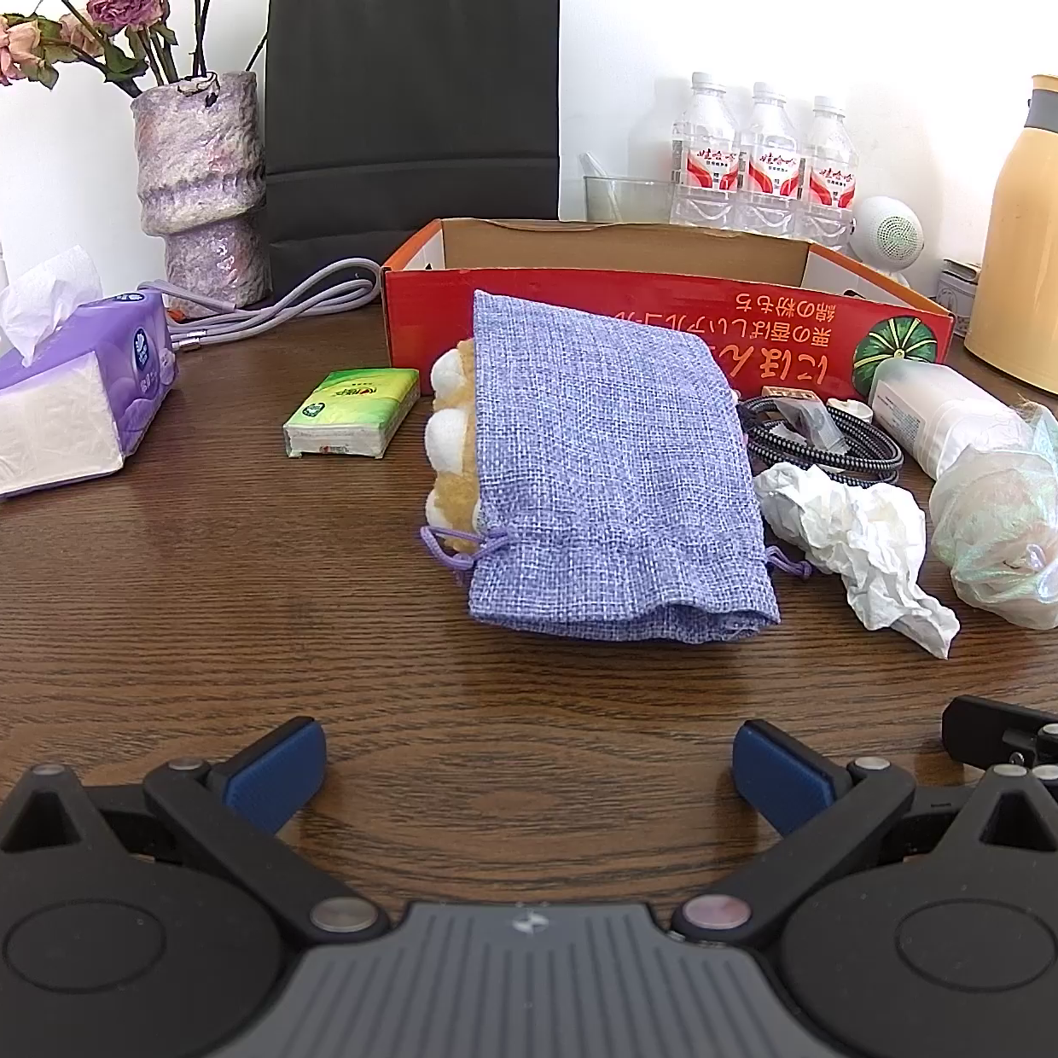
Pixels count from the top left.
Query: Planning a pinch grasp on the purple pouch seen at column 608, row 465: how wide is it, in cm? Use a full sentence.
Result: The estimated width of the purple pouch seen at column 608, row 465 is 10.1 cm.
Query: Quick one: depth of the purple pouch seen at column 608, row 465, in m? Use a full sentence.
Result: Measured from the camera, the purple pouch seen at column 608, row 465 is 0.188 m away.
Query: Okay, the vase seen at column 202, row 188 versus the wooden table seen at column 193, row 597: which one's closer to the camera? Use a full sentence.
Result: The nearer to the camera, of the vase seen at column 202, row 188 and the wooden table seen at column 193, row 597, is the wooden table.
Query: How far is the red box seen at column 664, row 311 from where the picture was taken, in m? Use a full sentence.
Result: The depth of the red box seen at column 664, row 311 is 0.298 m.
